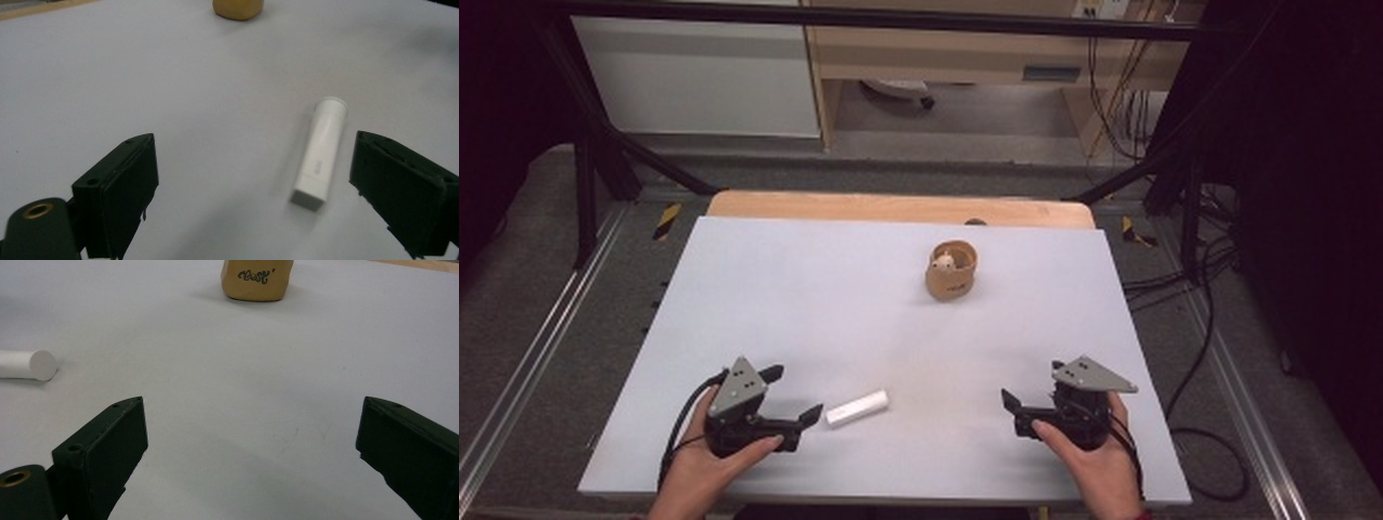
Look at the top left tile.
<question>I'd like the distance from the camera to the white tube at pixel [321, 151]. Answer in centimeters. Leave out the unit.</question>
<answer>15.6</answer>
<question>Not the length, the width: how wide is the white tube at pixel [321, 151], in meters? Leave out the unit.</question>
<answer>0.020</answer>
